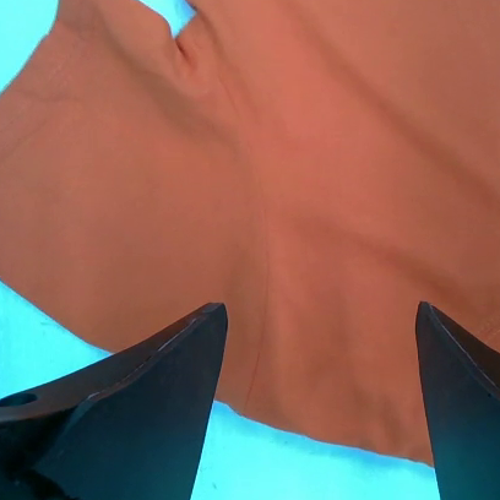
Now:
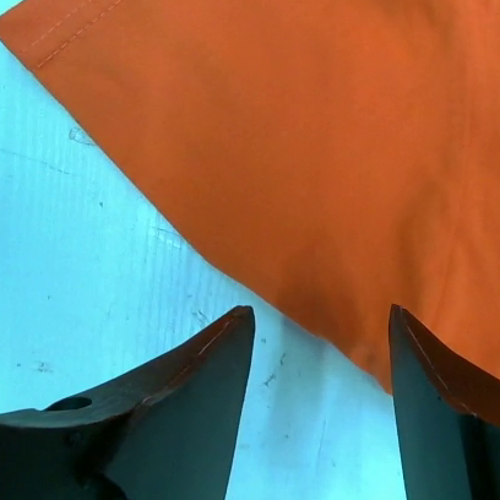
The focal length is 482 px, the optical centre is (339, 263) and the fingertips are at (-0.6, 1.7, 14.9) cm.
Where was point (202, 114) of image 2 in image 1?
[66, 234]
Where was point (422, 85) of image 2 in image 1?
[223, 184]
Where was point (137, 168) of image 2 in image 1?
[20, 282]
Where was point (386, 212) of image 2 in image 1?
[214, 278]
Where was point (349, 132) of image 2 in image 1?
[178, 228]
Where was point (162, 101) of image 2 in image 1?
[33, 229]
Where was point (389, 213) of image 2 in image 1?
[215, 279]
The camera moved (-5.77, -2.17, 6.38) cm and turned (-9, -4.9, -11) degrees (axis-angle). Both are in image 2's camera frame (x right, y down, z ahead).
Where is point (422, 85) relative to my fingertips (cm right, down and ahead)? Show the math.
In image 1: (223, 184)
Lens distortion: small
With the camera's turn undone = (223, 184) rotated by (9, 4.9, 11) degrees = (287, 88)
Parallax in x = 287 - 422 = -135 px
Pixels from centre = 287 - 339 = -52 px
Depth = (focal length · move right - pixels from centre · move ahead) / parallax = (482 · (-5.77) - (-52) · 6.38) / (-135) = (-2781.14 - (-331.76)) / (-135) = -2449.38 / (-135) = 18.1 cm
Right of the camera = (x - centre x) · depth / focal length = (422 - 339) · 18.1 / 482 = 3.1 cm
Down from the camera = (y - centre y) · depth / focal length = (85 - 263) · 18.1 / 482 = -6.7 cm
Offset = (right, down, depth) - fingertips = (3.1, -6.7, 18.1) - (-0.6, 1.7, 14.9) = (3.7, -8.4, 3.2) cm
Between the fingers? no
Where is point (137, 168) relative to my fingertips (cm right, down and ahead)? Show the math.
In image 1: (20, 282)
Lens distortion: too large to triangulate
Estimated depth ≈ 18.1 cm
Right of the camera = (x - centre x) · depth / focal length = (137 - 339) · 18.1 / 482 = -7.6 cm
Down from the camera = (y - centre y) · depth / focal length = (168 - 263) · 18.1 / 482 = -3.6 cm
Offset = (right, down, depth) - fingertips = (-7.6, -3.6, 18.1) - (-0.6, 1.7, 14.9) = (-7.0, -5.3, 3.2) cm
Between the fingers? no
